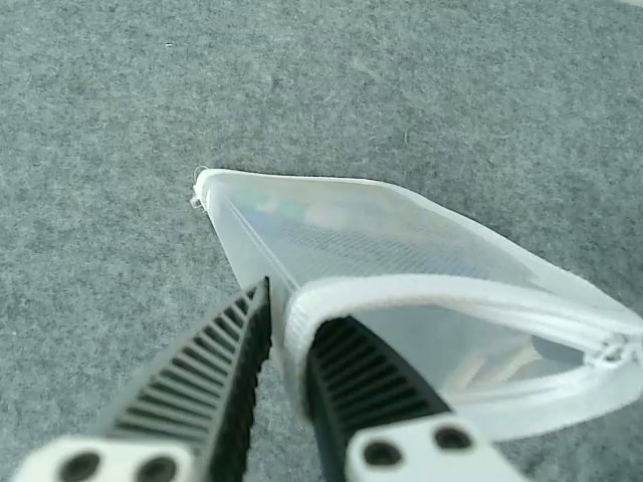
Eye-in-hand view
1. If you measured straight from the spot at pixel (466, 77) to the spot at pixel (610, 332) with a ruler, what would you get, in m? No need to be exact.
About 0.30 m.
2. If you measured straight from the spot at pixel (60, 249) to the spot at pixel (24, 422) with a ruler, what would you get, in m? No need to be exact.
About 0.11 m.
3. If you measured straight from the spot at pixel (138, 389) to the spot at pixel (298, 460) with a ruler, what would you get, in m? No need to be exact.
About 0.22 m.
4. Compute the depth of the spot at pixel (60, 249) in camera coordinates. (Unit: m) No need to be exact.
About 0.30 m.
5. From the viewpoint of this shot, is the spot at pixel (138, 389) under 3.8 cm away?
No.
